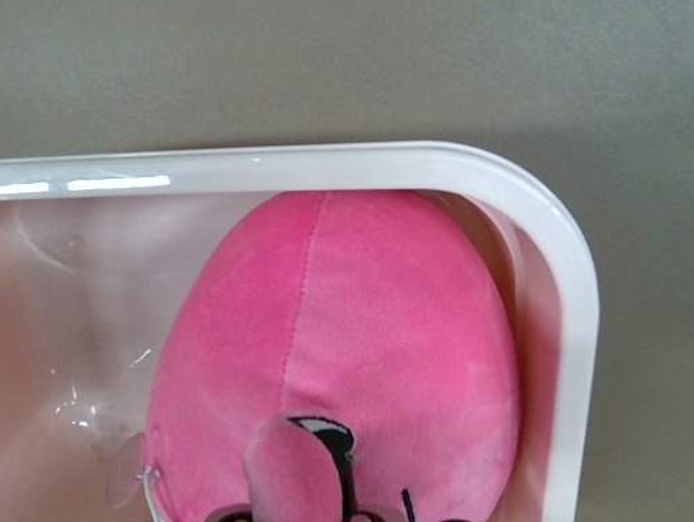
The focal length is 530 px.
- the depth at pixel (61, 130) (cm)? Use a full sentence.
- The camera is separated from pixel (61, 130) by 31.0 centimeters.
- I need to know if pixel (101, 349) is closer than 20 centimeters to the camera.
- no
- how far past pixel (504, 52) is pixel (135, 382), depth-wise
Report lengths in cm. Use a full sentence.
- Measured from the camera, pixel (135, 382) sits behind pixel (504, 52) by 7.9 centimeters.
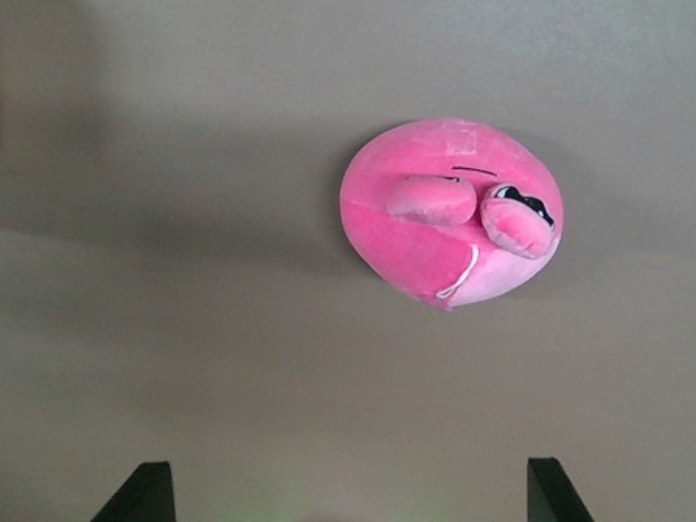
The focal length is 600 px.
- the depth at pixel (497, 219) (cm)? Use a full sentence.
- The camera is separated from pixel (497, 219) by 39.5 centimeters.
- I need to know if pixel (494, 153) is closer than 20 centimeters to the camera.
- no
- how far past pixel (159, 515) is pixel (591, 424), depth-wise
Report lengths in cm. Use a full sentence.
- Measured from the camera, pixel (591, 424) sits behind pixel (159, 515) by 47.5 centimeters.
